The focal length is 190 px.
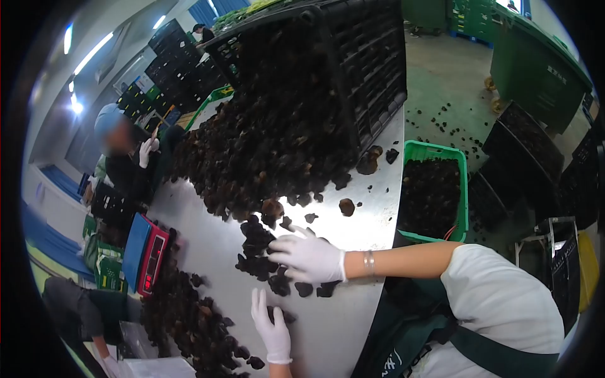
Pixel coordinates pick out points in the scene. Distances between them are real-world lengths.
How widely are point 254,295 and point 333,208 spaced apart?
10.80 inches

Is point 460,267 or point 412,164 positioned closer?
point 460,267

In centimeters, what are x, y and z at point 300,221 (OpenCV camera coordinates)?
(-3.7, 6.9, 45.3)

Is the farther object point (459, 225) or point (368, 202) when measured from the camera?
point (459, 225)

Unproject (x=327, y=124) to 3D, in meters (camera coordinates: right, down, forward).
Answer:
(0.025, -0.163, 0.446)

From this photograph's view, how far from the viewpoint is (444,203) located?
92.7 centimetres

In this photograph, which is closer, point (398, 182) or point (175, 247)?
point (398, 182)

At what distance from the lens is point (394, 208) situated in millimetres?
403

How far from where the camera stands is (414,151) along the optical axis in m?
1.077

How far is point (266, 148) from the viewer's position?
500mm

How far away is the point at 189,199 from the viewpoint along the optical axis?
641 mm

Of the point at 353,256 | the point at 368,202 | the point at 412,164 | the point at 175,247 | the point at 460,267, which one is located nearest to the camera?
the point at 460,267

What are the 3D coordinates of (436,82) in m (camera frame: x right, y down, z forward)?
(1.374, -1.258, 1.633)

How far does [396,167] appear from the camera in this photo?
17.52 inches

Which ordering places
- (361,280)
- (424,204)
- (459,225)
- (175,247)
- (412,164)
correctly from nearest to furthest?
1. (361,280)
2. (175,247)
3. (459,225)
4. (424,204)
5. (412,164)

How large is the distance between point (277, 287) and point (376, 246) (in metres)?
0.236

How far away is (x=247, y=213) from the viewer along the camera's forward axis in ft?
1.638

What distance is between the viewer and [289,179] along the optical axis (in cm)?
47.9

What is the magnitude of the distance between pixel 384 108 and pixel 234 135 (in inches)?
17.13

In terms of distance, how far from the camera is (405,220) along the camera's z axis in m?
1.039

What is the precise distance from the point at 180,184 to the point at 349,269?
0.791 meters

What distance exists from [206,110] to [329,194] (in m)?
0.971

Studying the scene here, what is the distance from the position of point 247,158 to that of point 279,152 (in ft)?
0.292
